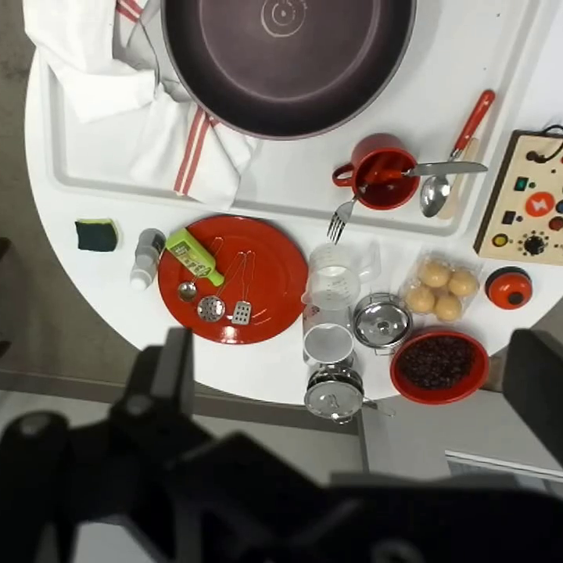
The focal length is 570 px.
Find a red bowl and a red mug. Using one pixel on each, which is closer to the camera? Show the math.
Red bowl: pixel (439, 338), depth ≈ 93.5 cm
Red mug: pixel (383, 156), depth ≈ 78.1 cm
Depths: 78.1 < 93.5
Closer to the camera: red mug
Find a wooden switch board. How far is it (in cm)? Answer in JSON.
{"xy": [552, 195], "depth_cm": 81.9}
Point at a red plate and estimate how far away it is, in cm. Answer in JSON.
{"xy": [263, 313], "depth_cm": 98.2}
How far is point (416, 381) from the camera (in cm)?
97.0
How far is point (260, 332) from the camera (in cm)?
100.0
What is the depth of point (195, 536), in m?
0.096
